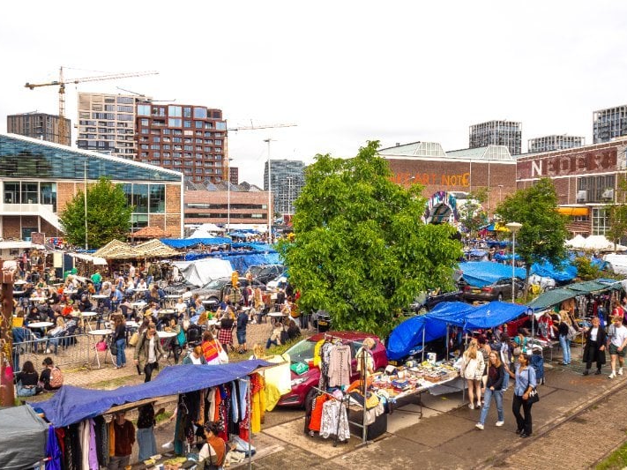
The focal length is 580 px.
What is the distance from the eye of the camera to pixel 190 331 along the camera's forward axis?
1756cm

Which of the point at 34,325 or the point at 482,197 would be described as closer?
the point at 34,325

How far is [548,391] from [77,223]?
42.2m

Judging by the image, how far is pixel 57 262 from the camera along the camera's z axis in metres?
35.6

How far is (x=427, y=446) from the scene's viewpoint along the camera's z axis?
433 inches

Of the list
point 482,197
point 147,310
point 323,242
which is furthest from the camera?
point 482,197

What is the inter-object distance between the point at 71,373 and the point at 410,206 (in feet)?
36.3

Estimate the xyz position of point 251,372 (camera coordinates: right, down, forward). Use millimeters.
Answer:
(-1056, 2354, 9870)

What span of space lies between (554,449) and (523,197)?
2054cm

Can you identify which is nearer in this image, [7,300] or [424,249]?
[7,300]

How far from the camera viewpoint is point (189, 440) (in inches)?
397

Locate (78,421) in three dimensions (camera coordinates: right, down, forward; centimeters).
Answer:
(-332, 263, 817)

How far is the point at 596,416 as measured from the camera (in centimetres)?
1279

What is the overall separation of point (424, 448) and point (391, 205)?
880 cm

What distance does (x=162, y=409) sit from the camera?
12085mm

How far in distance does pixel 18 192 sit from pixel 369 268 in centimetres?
5782

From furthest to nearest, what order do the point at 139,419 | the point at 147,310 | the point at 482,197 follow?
the point at 482,197 > the point at 147,310 > the point at 139,419

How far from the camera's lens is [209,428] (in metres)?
9.11

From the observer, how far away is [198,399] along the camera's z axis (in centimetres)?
999

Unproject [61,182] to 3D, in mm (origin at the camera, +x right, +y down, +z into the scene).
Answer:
(-28209, -5915, 64566)

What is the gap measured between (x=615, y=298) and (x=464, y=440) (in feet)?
50.3

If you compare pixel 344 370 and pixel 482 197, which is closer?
pixel 344 370

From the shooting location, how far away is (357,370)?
12.9 metres
